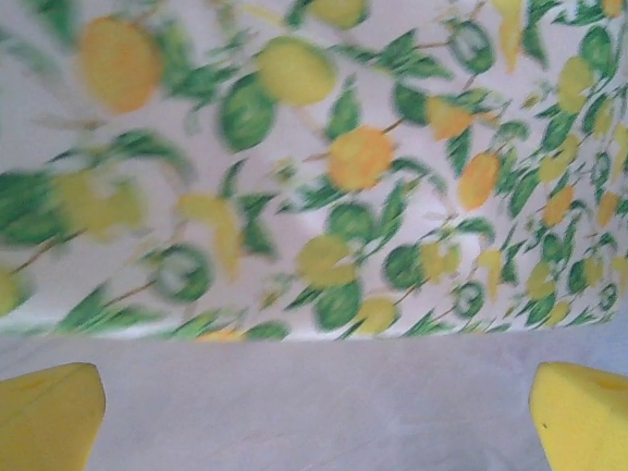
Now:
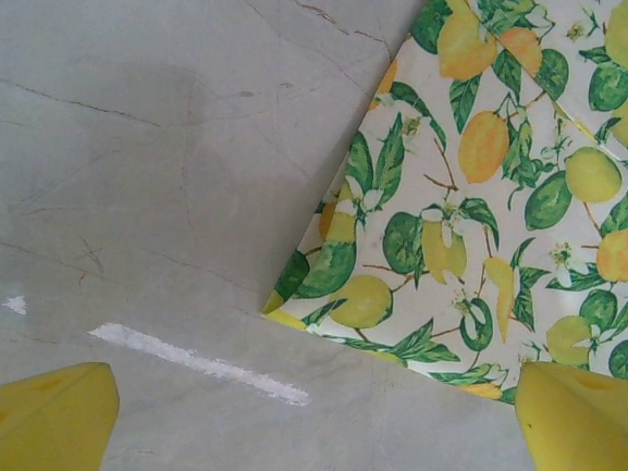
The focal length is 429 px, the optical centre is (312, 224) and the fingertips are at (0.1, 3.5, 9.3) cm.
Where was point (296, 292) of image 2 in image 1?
out of view
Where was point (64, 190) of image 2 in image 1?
out of view
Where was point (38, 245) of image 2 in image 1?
out of view
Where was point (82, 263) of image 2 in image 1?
out of view
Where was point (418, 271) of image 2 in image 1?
[61, 236]
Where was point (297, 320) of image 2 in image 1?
out of view
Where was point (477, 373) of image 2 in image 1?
[198, 324]
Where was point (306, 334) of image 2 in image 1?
out of view
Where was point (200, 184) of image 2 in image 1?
out of view
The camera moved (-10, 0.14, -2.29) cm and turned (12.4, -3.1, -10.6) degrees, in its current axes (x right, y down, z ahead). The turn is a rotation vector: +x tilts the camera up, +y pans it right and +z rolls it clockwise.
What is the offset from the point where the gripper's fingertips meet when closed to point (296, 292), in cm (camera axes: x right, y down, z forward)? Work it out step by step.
Same point in image 1: out of view, so can't triangulate
Depth by eye ≈ 12.8 cm
Right of the camera = (x - centre x) * depth / focal length = (296 - 312) * 12.8 / 429 = -0.5 cm
Down from the camera = (y - centre y) * depth / focal length = (292 - 224) * 12.8 / 429 = 2.0 cm
From the fingertips = (right, down, depth) - fingertips = (-0.5, 2.0, 12.8) - (0.1, 3.5, 9.3) = (-0.6, -1.5, 3.5) cm
Would closing now pinch that exact spot? no
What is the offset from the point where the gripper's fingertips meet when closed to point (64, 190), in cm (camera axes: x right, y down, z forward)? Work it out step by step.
Same point in image 1: out of view, so can't triangulate
Depth by eye ≈ 10.8 cm
Right of the camera = (x - centre x) * depth / focal length = (64 - 312) * 10.8 / 429 = -6.2 cm
Down from the camera = (y - centre y) * depth / focal length = (190 - 224) * 10.8 / 429 = -0.9 cm
From the fingertips = (right, down, depth) - fingertips = (-6.2, -0.9, 10.8) - (0.1, 3.5, 9.3) = (-6.3, -4.4, 1.5) cm
Would closing now pinch that exact spot? no
